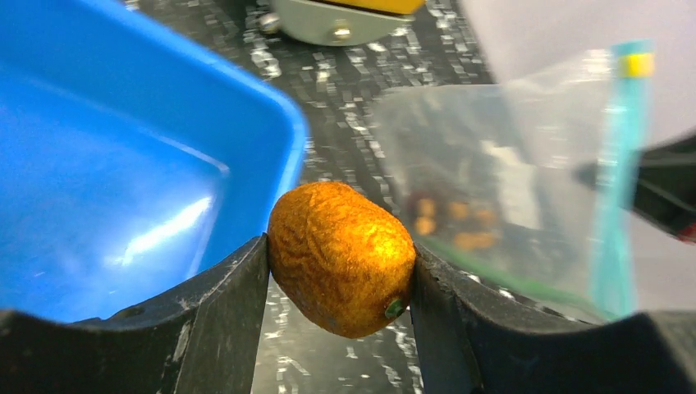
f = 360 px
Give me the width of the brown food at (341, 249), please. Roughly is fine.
Probably around 6 centimeters.
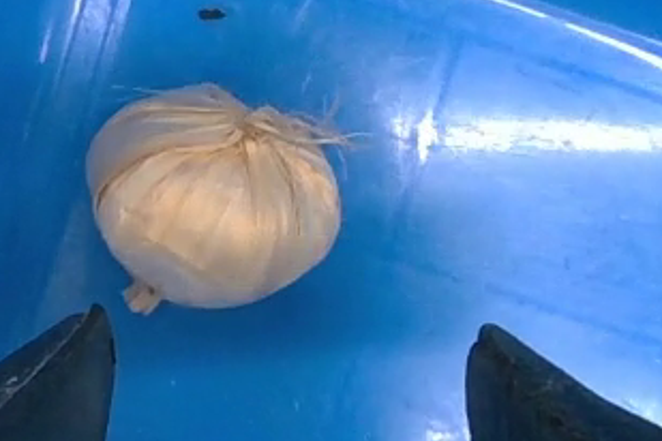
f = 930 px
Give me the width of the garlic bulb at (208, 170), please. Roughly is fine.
Probably around 5 centimeters.
